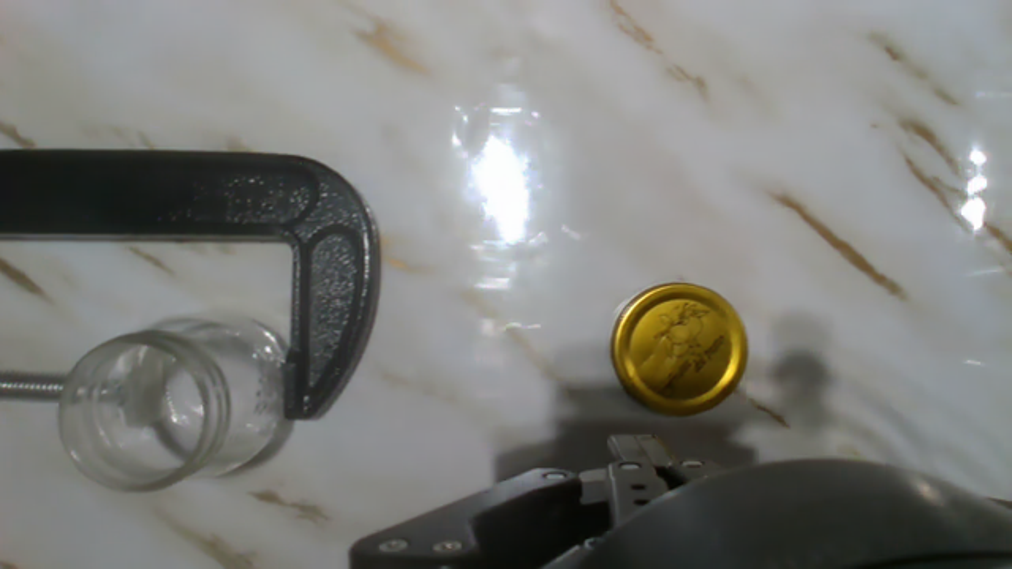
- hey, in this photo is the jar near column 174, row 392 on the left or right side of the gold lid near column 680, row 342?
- Left.
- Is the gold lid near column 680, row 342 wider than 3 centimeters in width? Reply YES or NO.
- YES.
